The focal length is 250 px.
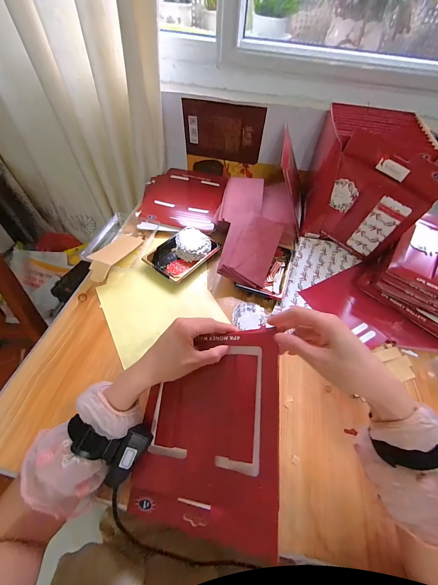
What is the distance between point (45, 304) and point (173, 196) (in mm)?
819

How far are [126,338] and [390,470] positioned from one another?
0.429 meters

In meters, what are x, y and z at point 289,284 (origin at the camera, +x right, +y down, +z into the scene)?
(0.160, -0.019, 0.562)

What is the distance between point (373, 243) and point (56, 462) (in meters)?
0.691

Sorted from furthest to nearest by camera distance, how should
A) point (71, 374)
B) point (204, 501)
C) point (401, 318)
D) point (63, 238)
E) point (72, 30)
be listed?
1. point (63, 238)
2. point (72, 30)
3. point (401, 318)
4. point (71, 374)
5. point (204, 501)

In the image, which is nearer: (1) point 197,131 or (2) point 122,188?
(1) point 197,131

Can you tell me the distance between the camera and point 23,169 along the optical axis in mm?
963

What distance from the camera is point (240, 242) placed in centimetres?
56.7

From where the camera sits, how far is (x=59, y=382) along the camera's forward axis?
0.416 metres

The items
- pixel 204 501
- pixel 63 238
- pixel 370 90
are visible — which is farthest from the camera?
pixel 63 238

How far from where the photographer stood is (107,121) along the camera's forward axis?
67.3cm

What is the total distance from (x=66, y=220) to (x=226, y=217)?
34.42 inches

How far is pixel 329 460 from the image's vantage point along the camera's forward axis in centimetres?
36.8

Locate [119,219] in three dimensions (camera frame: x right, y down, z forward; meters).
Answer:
(-0.258, -0.189, 0.642)

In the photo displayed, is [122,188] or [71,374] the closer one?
[71,374]

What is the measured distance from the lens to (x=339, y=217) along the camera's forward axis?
602 mm

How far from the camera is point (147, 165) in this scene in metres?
0.777

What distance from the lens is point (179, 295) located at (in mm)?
537

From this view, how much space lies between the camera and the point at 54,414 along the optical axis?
0.385 metres

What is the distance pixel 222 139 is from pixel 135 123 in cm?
25.1

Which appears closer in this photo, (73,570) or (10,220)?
(73,570)

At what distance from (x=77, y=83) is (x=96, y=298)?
58.8cm

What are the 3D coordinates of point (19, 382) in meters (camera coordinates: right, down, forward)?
(-0.333, 0.149, 0.414)
